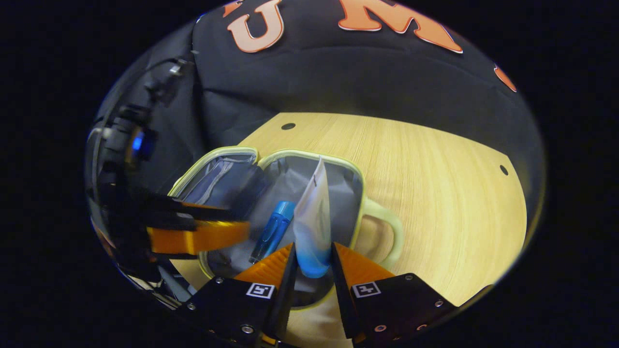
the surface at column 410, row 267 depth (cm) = 17.3
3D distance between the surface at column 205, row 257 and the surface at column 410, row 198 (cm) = 38.7
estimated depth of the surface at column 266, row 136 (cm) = 51.4
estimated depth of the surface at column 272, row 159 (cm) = 30.8
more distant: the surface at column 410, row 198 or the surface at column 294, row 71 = surface at column 294, row 71
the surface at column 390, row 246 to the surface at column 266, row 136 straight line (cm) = 51.6
